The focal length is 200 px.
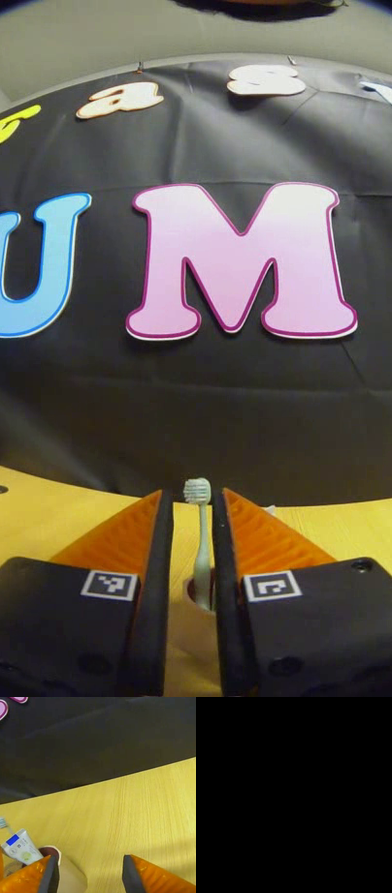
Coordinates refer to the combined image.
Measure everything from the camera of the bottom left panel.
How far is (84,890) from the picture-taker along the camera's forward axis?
0.308m

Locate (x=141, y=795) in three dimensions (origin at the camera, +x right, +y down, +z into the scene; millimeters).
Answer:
(106, 2, 477)

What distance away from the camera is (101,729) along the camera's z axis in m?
0.461

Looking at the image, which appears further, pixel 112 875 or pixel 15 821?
pixel 15 821

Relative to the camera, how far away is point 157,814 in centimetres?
39.8

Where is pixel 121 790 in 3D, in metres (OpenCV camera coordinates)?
(0.062, -0.012, 0.530)

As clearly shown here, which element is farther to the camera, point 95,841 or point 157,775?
point 157,775

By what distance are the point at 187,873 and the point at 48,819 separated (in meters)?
0.414

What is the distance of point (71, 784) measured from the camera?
24.74 inches

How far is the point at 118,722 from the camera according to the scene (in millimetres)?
441

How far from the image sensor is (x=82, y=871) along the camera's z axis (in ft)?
1.162

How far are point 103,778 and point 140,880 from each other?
494 millimetres

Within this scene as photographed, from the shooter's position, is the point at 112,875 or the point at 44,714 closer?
the point at 112,875

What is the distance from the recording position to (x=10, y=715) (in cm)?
43.8

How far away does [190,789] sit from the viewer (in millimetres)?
409

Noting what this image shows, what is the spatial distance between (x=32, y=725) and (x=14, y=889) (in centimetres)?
46.5

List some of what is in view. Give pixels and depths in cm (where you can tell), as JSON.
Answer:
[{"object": "cup", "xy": [65, 879], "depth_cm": 27.5}, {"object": "toothpaste", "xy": [20, 846]}]

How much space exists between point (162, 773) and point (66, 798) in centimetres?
30.2
